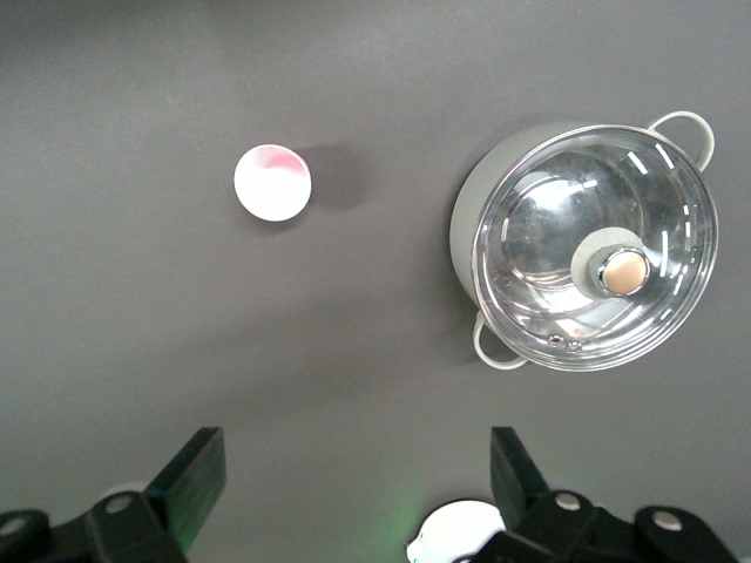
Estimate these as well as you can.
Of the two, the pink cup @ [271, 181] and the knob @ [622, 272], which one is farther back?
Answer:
pink cup
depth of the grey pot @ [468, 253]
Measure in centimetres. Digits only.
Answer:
46.6
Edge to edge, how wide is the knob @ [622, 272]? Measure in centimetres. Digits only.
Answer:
4.1
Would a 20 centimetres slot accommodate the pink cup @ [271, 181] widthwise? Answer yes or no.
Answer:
Yes
